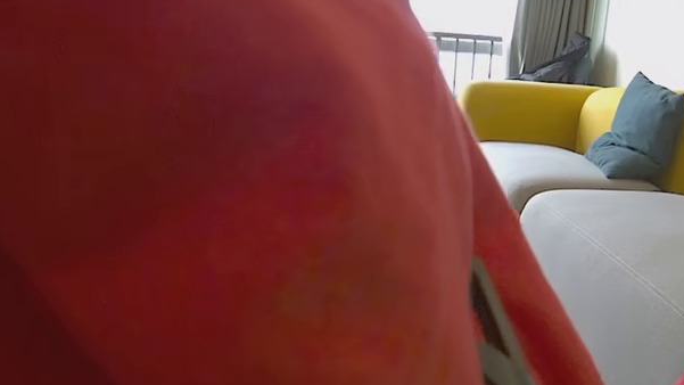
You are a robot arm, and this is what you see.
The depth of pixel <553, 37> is 3.5 meters.
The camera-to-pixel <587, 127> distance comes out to 2.5 meters.
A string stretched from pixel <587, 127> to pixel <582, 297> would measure 1.6 meters.
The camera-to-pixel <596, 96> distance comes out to 2.5 meters.
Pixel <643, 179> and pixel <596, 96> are 0.9 meters apart.
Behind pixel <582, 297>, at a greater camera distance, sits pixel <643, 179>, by 0.6 meters.
